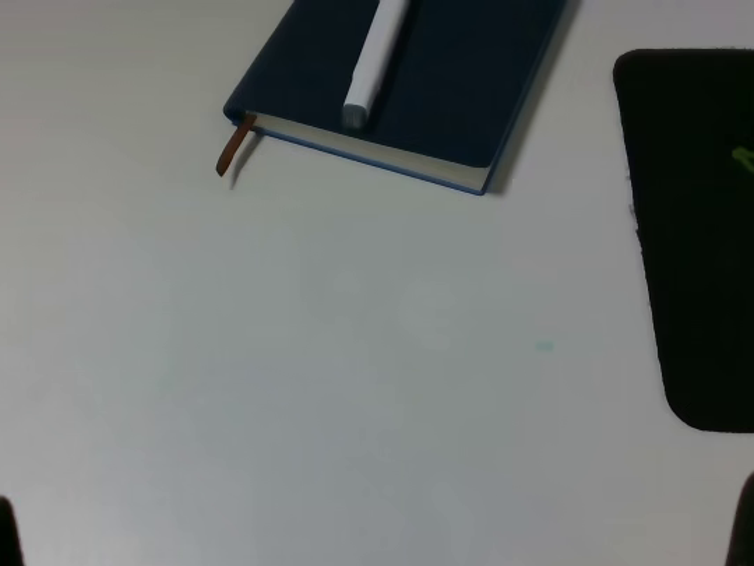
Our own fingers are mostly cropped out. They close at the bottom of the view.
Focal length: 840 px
The off-center distance of the notebook at (465, 59) from the gripper centerline is 7.0 cm to the right.
In the wrist camera image, the vertical offset of the notebook at (465, 59) from the gripper's pointing line is 3.3 cm up.
From the viewpoint of this photo, the notebook at (465, 59) is 48.5 cm away.
